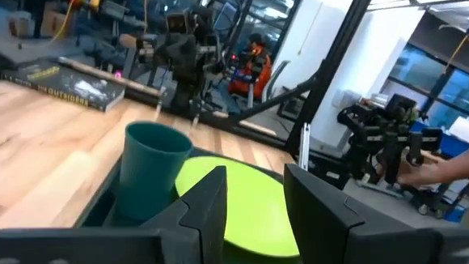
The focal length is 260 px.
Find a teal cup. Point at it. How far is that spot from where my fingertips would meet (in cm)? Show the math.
Where the fingertips would meet: pixel (254, 176), depth ~ 11.0 cm
Teal cup: pixel (160, 139), depth ~ 34.6 cm
Ahead = object depth - fingertip depth = 34.6 - 11.0 = 23.6 cm
Right of the fingertips ~ -10.3 cm
Down from the fingertips ~ -0.7 cm
Straight-line distance = sqrt(ahead**2 + right**2 + down**2) = sqrt(23.6**2 + (-10.3)**2 + (-0.7)**2) = 25.8 cm
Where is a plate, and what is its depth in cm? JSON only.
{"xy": [259, 232], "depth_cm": 39.1}
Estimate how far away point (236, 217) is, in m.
0.402
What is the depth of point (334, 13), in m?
4.519
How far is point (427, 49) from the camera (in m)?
4.306
